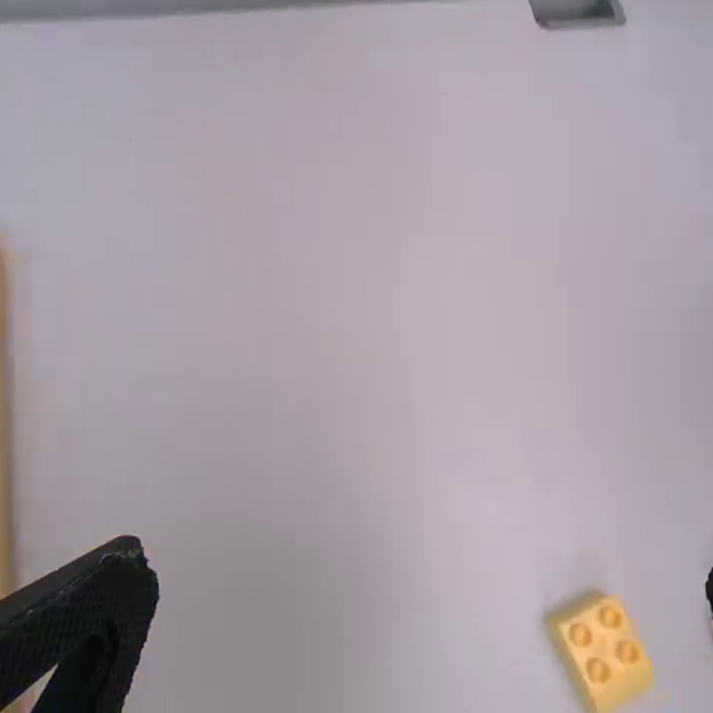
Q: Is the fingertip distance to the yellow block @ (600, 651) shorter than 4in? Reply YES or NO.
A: NO
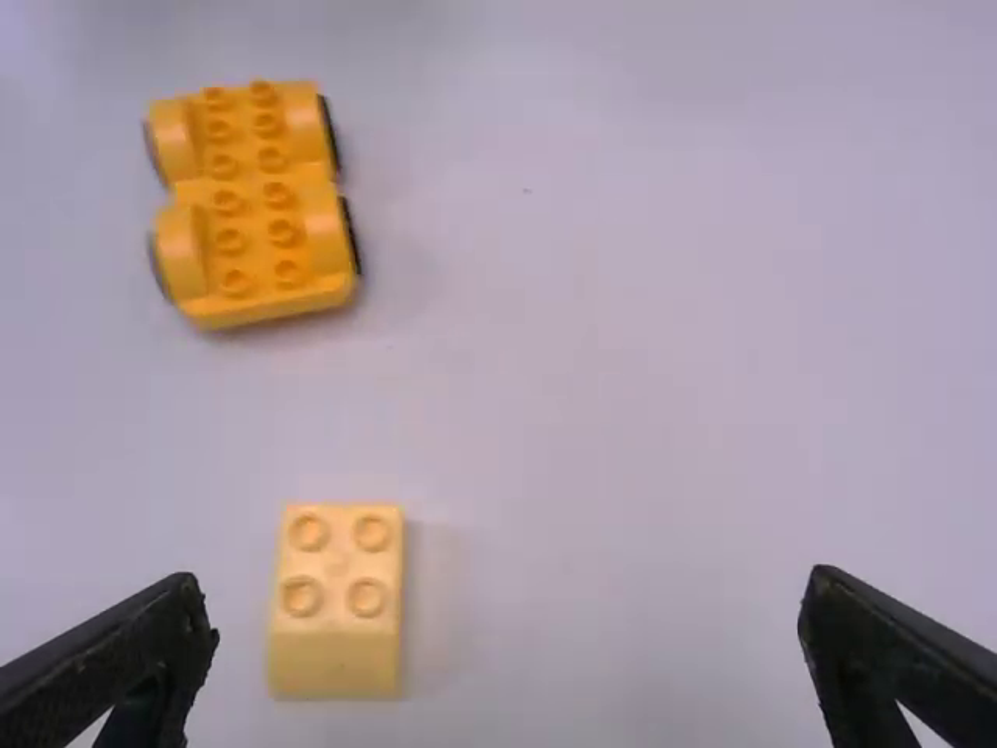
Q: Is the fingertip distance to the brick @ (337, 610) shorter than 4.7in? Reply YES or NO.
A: YES
